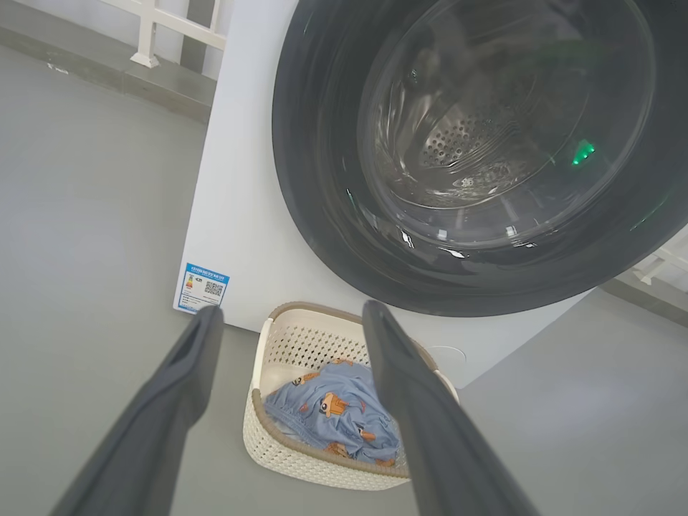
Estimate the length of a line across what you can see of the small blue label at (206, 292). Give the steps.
Real size ≈ 6.1 cm
Opposite edges: (182, 285), (222, 298)
Apparent size = √((222 − 182)² + (298 − 285)²) = 42 px
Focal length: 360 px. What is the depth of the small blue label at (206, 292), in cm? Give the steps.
Distance = focal length × real size / apparent size = 360 × 6.1 / 42 = 52.3 cm
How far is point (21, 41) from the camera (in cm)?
88.2
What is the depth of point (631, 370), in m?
1.018
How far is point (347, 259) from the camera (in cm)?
43.6
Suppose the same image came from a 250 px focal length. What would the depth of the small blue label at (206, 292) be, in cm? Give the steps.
Distance = focal length × real size / apparent size = 250 × 6.1 / 42 = 36.3 cm
